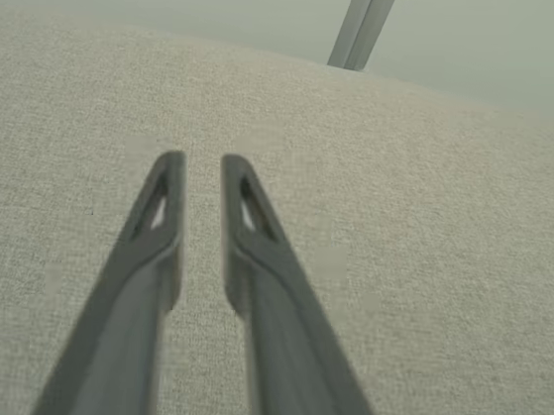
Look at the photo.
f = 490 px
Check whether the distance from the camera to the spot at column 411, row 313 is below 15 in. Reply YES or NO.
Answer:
YES
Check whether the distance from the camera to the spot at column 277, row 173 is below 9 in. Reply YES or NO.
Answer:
NO
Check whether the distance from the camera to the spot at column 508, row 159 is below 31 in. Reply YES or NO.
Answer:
YES
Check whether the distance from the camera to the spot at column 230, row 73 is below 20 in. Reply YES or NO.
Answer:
YES
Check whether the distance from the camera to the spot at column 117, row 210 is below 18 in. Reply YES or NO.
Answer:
YES
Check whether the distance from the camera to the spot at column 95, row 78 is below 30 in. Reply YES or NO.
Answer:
YES
